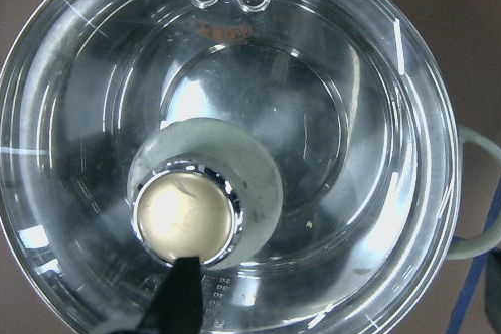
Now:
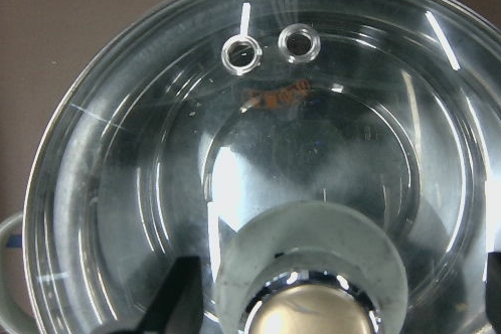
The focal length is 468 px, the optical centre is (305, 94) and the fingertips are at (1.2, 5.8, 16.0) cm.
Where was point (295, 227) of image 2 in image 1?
[206, 137]
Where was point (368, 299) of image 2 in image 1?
[239, 205]
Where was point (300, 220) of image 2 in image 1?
[211, 133]
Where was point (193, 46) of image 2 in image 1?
out of view
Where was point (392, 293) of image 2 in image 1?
[267, 211]
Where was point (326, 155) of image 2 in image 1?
[271, 108]
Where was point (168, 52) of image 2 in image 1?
out of view
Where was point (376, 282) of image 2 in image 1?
[257, 199]
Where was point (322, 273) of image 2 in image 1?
[215, 174]
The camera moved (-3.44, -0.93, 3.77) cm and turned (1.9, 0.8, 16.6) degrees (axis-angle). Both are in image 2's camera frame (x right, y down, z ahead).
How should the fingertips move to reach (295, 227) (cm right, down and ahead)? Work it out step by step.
In image 1: (206, 137)
Lens distortion: small
Without the rotation = (206, 137) rotated by (-1.9, -0.8, -16.6) degrees = (218, 180)
Shift in x = 218 - 295 = -77 px
Pixels from centre = 218 - 305 = -87 px
Depth = (focal length * move right - pixels from centre * move ahead) / shift = (468 * (-3.44) - (-87) * 3.77) / (-77) = (-1609.92 - (-327.99)) / (-77) = -1281.93 / (-77) = 16.6 cm
Right of the camera = (x - centre x) * depth / focal length = (295 - 305) * 16.6 / 468 = -0.4 cm
Down from the camera = (y - centre y) * depth / focal length = (227 - 94) * 16.6 / 468 = 4.7 cm
Offset = (right, down, depth) - fingertips = (-0.4, 4.7, 16.6) - (1.2, 5.8, 16.0) = (-1.6, -1.1, 0.6) cm
Between the fingers? maybe
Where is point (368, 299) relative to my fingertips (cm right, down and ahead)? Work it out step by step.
In image 1: (239, 205)
Lens distortion: small
Without the rotation = (239, 205) rotated by (-1.9, -0.8, -16.6) degrees = (269, 237)
Shift in x = 269 - 368 = -99 px
Pixels from centre = 269 - 305 = -36 px
Depth = (focal length * move right - pixels from centre * move ahead) / shift = (468 * (-3.44) - (-36) * 3.77) / (-99) = (-1609.92 - (-135.72)) / (-99) = -1474.2 / (-99) = 14.9 cm
Right of the camera = (x - centre x) * depth / focal length = (368 - 305) * 14.9 / 468 = 2.0 cm
Down from the camera = (y - centre y) * depth / focal length = (299 - 94) * 14.9 / 468 = 6.5 cm
Offset = (right, down, depth) - fingertips = (2.0, 6.5, 14.9) - (1.2, 5.8, 16.0) = (0.8, 0.7, -1.1) cm
Between the fingers? yes
